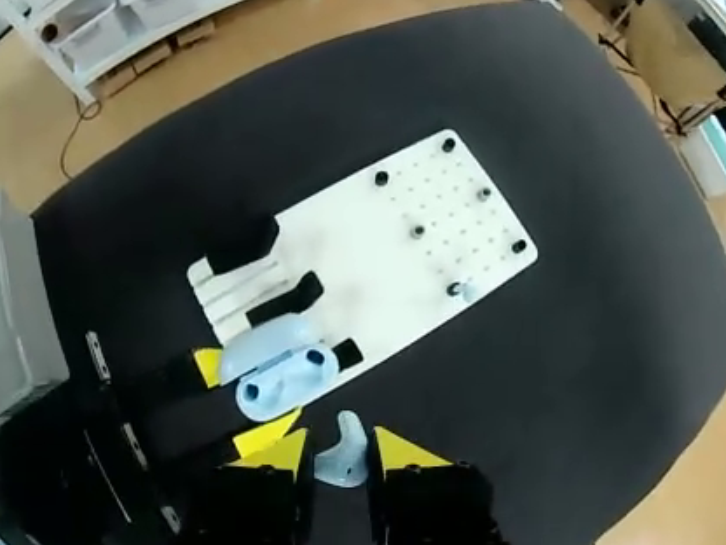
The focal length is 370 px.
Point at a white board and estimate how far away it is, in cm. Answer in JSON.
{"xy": [384, 275], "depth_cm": 32.0}
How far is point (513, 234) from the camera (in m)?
0.33
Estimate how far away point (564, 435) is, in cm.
31.2
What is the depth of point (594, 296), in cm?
33.1
